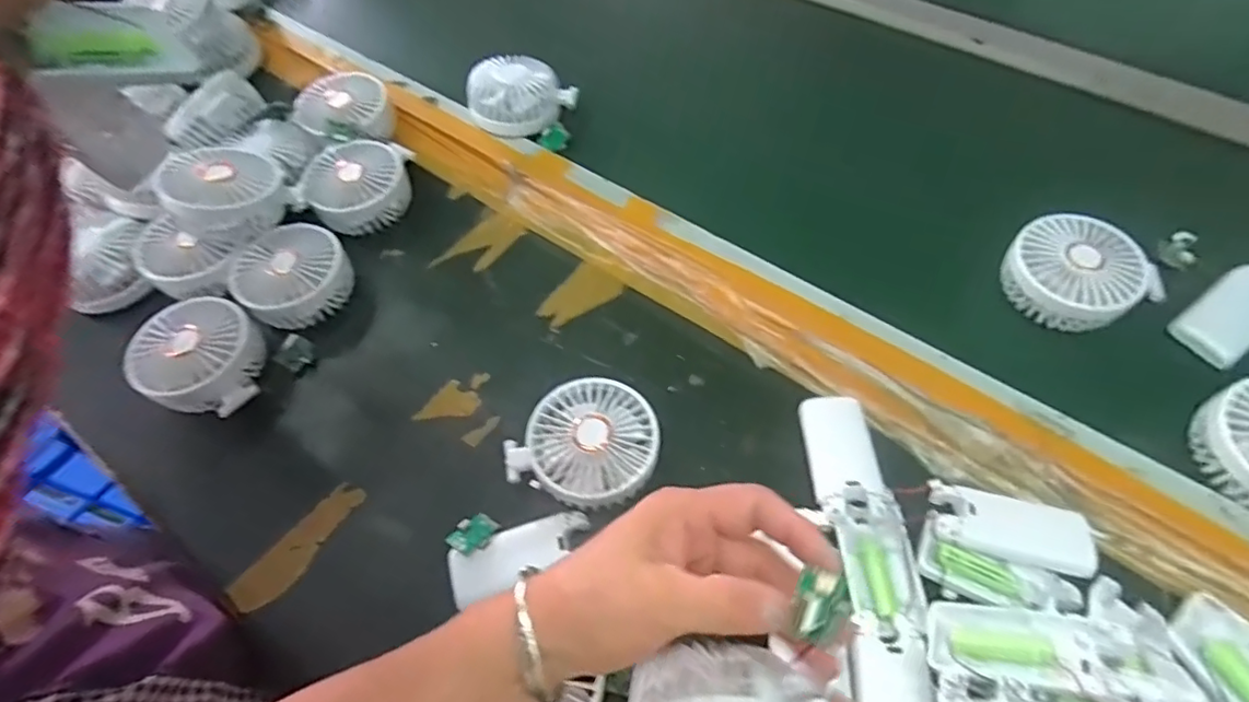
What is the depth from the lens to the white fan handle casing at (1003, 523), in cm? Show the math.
Edge pixels: (929, 501), (1095, 541)
Physical span across the view: about 11.1 cm
Span in pixels = sqrt((1095 - 929)^2 + (541 - 501)^2) = 171 px
Focal length: about 630 px
Distance = focal length * physical span / span in pixels = 630 * 11.1 / 171 = 40.9 cm
